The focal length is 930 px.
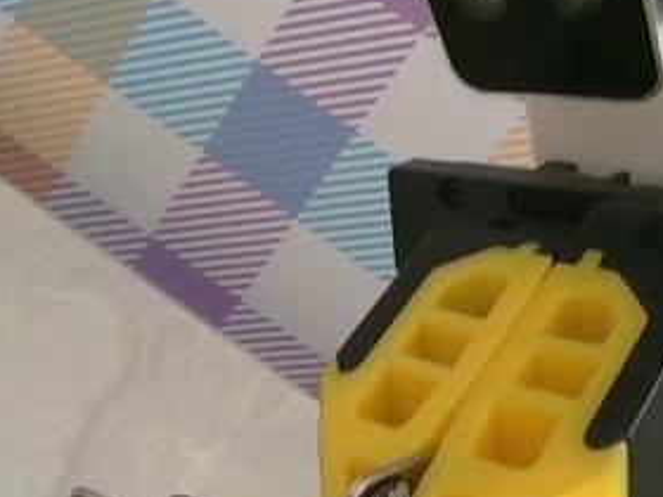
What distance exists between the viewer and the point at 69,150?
29.59 inches

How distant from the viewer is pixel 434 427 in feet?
0.432

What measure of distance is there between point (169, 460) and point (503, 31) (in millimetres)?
465

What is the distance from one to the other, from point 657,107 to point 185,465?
462 mm

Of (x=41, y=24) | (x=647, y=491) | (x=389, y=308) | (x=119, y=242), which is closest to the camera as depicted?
(x=647, y=491)

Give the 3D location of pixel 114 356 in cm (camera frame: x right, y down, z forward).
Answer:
(-13.9, 6.9, 61.4)

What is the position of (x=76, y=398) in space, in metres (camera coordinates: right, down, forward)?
(-0.152, 0.090, 0.571)

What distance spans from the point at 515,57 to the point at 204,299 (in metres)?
0.632

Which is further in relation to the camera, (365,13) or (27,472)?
(365,13)

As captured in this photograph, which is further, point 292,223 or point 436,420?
point 292,223

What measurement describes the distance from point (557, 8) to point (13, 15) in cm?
65.0

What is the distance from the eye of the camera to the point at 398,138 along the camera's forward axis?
2.208 feet

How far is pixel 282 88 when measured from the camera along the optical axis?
2.238 ft

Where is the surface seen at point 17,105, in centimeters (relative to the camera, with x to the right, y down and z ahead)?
(-24.6, -11.3, 74.8)

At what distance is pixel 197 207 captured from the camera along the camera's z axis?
29.13 inches

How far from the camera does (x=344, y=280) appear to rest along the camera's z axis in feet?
2.400

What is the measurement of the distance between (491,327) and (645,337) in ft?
0.077

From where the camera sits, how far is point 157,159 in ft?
2.405

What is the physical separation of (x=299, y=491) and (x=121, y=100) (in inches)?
12.76

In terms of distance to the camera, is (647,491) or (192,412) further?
(192,412)

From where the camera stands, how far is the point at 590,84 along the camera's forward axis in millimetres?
153

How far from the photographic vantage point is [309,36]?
66.1cm

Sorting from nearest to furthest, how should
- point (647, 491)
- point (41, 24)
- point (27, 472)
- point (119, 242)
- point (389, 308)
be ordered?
point (647, 491), point (389, 308), point (27, 472), point (41, 24), point (119, 242)
